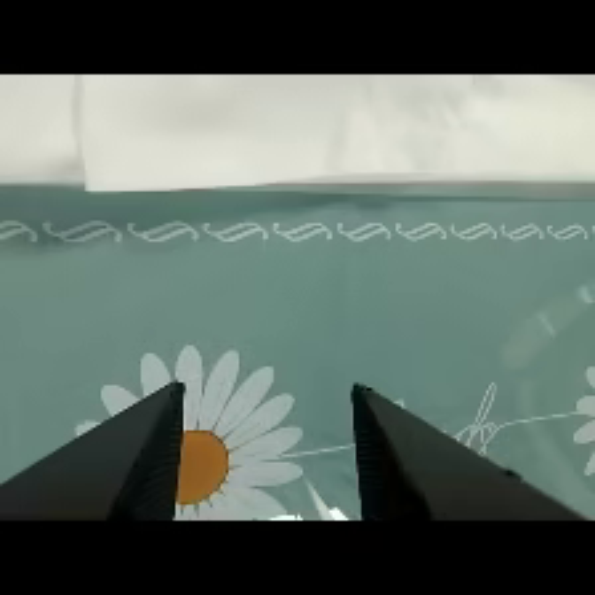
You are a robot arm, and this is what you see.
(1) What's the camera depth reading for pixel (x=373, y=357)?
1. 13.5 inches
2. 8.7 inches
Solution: 1
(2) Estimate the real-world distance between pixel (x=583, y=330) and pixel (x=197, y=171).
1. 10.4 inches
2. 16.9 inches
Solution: 1
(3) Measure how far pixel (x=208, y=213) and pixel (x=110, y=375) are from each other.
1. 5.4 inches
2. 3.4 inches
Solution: 2
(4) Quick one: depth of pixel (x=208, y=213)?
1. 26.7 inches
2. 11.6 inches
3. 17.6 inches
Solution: 2
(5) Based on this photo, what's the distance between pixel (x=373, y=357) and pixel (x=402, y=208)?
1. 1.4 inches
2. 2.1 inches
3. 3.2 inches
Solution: 3
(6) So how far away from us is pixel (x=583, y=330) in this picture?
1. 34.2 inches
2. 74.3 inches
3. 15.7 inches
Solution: 3
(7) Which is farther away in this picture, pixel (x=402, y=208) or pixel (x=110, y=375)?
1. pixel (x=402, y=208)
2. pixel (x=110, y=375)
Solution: 1
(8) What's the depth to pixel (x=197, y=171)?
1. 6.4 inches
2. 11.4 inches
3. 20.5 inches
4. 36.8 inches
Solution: 2
